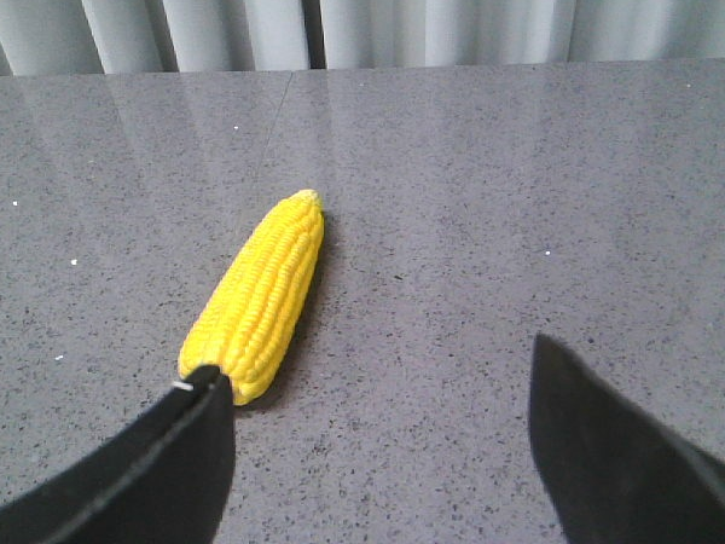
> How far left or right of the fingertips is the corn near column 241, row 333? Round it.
Probably 7 centimetres left.
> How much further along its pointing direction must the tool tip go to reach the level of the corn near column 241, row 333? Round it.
The corn near column 241, row 333 is 17 centimetres ahead.
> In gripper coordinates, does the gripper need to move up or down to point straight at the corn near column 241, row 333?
You'd move down.
